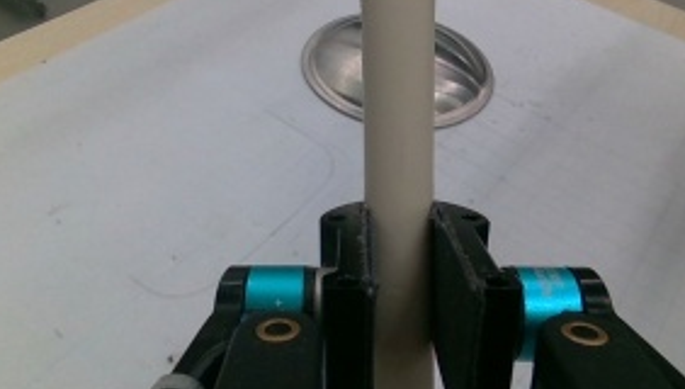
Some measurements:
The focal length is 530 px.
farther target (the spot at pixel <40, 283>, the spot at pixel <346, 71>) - The spot at pixel <346, 71>
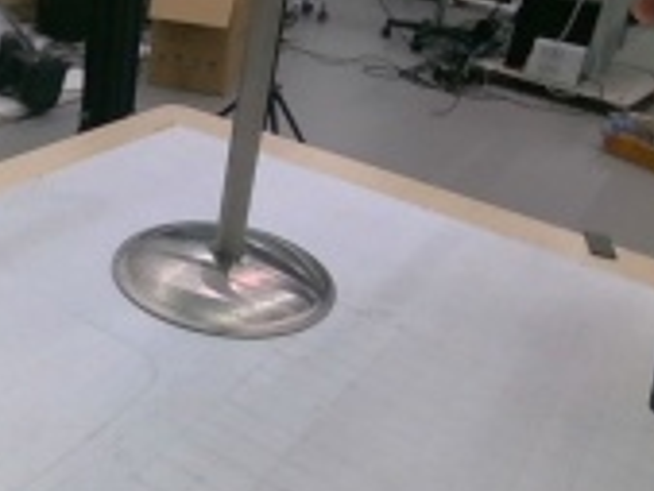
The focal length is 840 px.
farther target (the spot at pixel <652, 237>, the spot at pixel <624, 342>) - The spot at pixel <652, 237>
